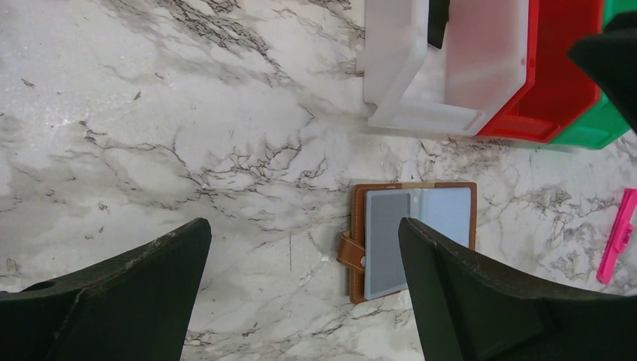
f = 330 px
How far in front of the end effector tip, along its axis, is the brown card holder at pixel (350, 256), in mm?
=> 45 millimetres.
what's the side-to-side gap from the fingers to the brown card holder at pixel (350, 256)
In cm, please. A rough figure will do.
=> Right by 3 centimetres.
